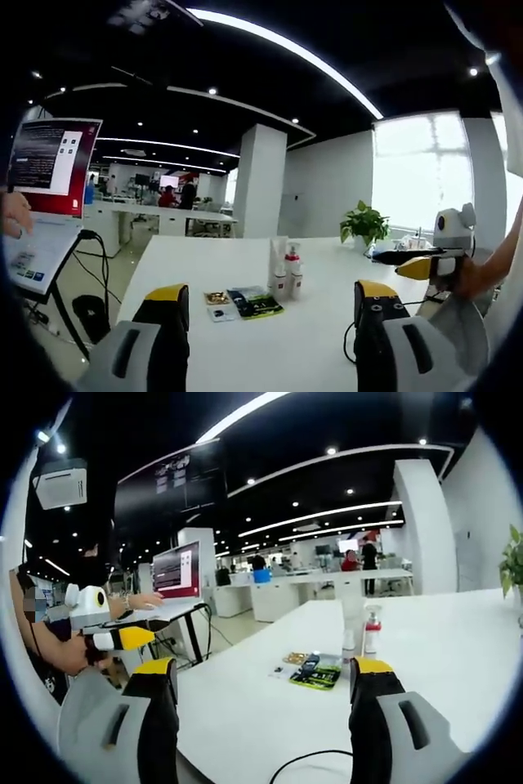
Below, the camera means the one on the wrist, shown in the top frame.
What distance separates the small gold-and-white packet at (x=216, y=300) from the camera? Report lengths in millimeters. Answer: 388 mm
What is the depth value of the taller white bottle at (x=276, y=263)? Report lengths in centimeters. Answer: 45.9 cm
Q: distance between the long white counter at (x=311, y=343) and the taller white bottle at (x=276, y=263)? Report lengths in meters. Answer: 0.242 m
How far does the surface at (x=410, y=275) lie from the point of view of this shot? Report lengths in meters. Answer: 0.141 m
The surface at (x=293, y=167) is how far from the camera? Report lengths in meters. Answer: 3.909 m
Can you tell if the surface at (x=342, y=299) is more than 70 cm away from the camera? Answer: nope
